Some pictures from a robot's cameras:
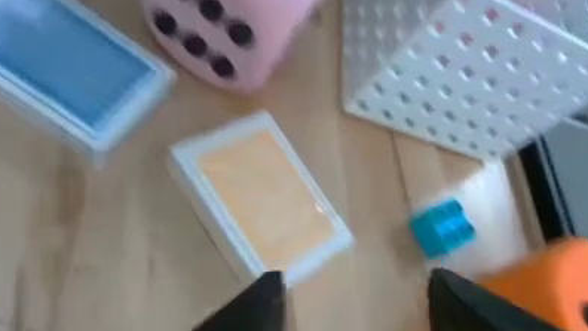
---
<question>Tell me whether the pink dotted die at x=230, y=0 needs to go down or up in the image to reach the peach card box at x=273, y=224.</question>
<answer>Down</answer>
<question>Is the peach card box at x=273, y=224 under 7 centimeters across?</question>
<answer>Nope</answer>
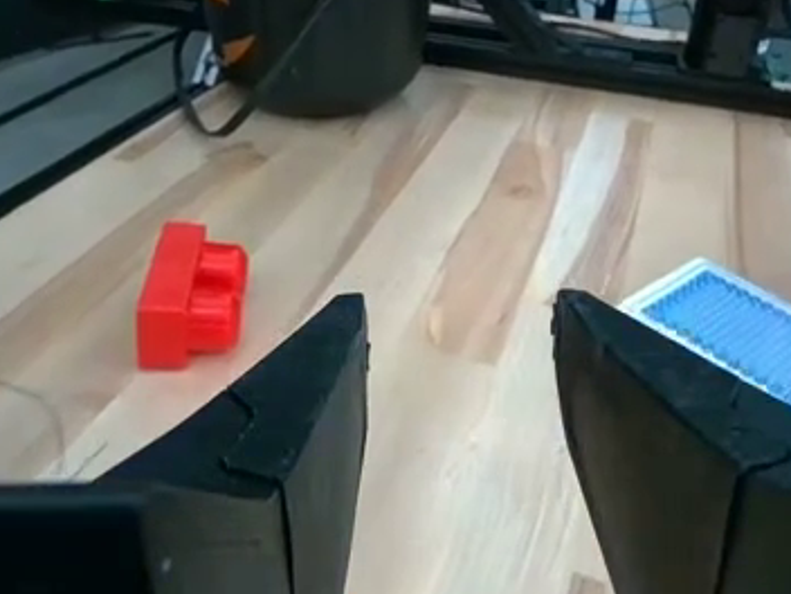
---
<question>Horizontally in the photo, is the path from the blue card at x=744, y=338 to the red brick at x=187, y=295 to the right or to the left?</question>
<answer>Left</answer>
